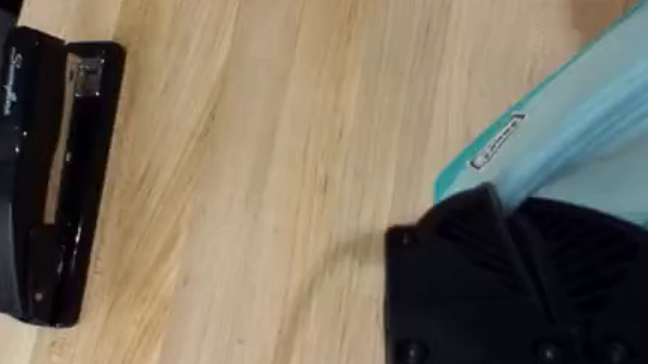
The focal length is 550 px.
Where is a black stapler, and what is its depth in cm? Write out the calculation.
Position in the image: (59, 89)
Edges: (18, 320), (66, 44)
Span in pixels = √((66 − 18)² + (320 − 44)²) = 280 px
True span ≈ 16.4 cm
Distance from the camera = focal length × true span ÷ span in pixels = 550 × 16.4 ÷ 280 = 32.2 cm
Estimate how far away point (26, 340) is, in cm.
35.0
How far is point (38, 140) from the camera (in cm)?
31.7
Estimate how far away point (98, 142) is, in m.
0.353
